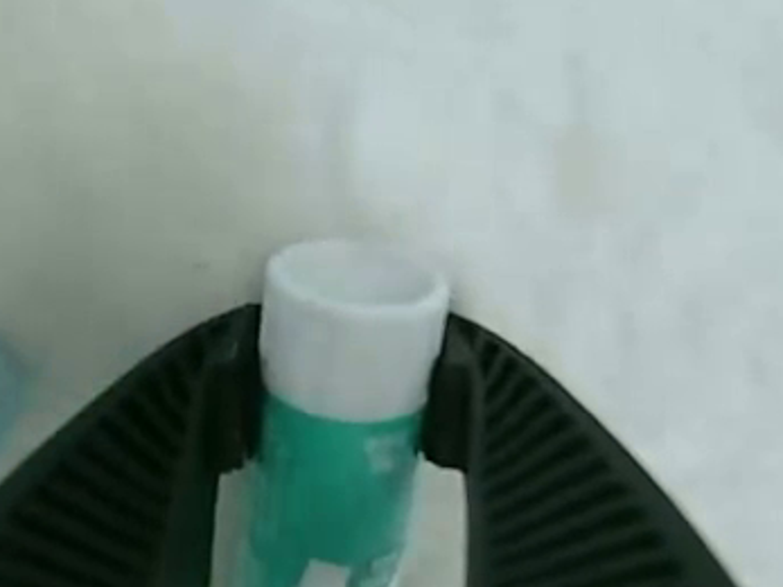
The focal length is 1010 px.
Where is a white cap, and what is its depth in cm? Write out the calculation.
Location: (353, 326)
Edges: (263, 322), (441, 340)
Apparent span = sqrt((441 - 263)^2 + (340 - 322)^2) = 179 px
True span ≈ 2.1 cm
Distance from the camera = focal length * true span / apparent span = 1010 * 2.1 / 179 = 11.8 cm
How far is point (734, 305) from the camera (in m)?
0.151
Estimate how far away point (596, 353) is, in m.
0.154
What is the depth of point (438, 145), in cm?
14.1
